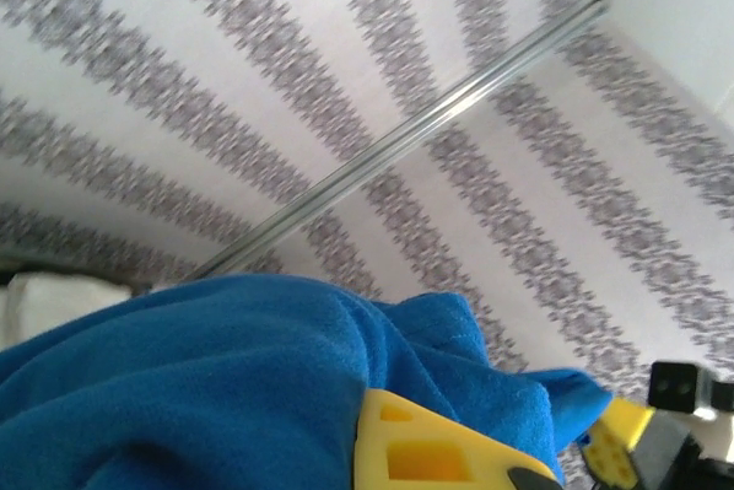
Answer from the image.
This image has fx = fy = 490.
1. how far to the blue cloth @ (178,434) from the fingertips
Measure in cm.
approximately 4 cm
